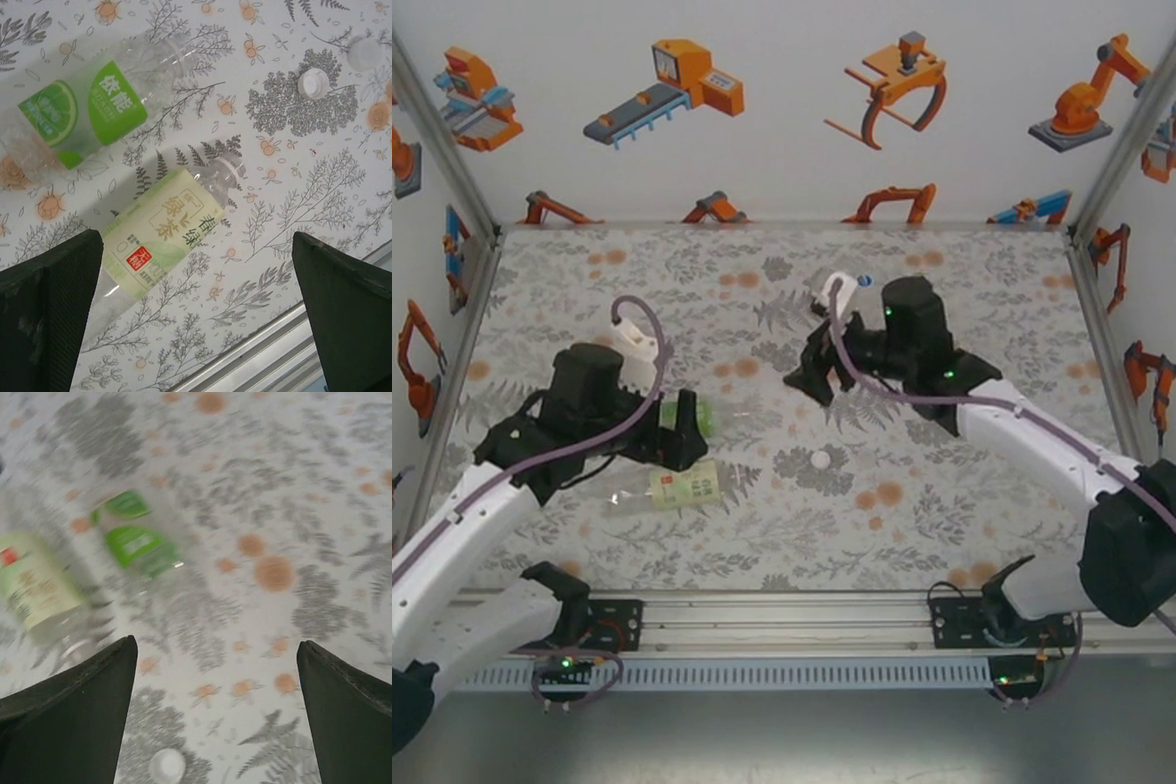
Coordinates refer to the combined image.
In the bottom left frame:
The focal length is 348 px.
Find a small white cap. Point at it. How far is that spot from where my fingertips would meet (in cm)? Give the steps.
Where the fingertips would meet: pixel (216, 647), depth ≈ 14.9 cm
Small white cap: pixel (168, 767), depth ≈ 31.2 cm
Forward = object depth − fingertip depth = 31.2 − 14.9 = 16.3 cm
Right of the fingertips ≈ -4.6 cm
Down from the fingertips ≈ 13.0 cm
Total distance = √(forward² + right² + down²) = √(16.3² + (-4.6)² + 13.0²) = 21.4 cm
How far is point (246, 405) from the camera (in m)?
0.46
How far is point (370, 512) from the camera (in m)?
0.40
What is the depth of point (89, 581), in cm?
37.6
